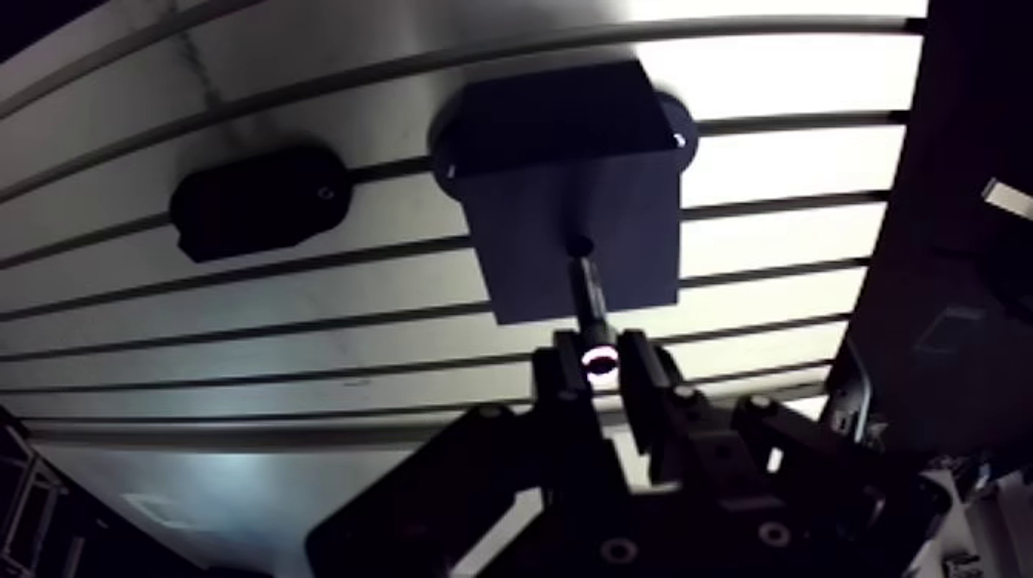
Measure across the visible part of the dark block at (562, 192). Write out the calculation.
True size ≈ 7.3 cm
Opposite edges: (461, 205), (679, 178)
Size in the image = √((679 - 461)² + (205 - 178)²) = 220 px
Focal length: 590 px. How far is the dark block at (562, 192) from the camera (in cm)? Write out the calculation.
Depth = focal length × true size / size in the image = 590 × 7.3 / 220 = 19.6 cm
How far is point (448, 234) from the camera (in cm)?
29.9
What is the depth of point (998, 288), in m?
1.563
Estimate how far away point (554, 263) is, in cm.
21.5
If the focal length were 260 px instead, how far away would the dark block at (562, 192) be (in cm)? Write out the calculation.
Depth = focal length × true size / size in the image = 260 × 7.3 / 220 = 8.6 cm
